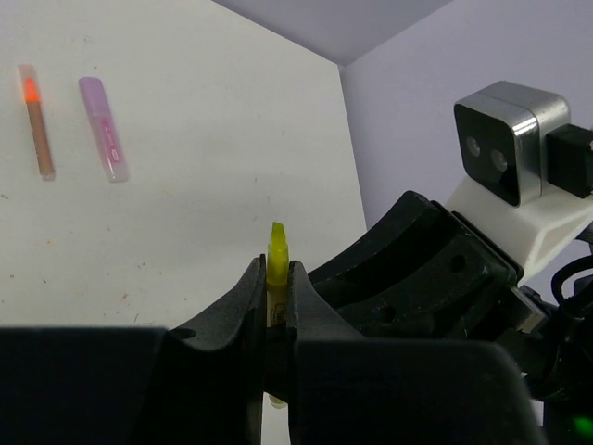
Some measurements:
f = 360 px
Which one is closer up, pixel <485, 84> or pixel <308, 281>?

Pixel <308, 281>.

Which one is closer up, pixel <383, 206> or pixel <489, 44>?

Pixel <489, 44>.

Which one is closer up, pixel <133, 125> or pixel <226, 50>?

Pixel <133, 125>.

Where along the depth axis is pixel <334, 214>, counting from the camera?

It's roughly 696mm from the lens.

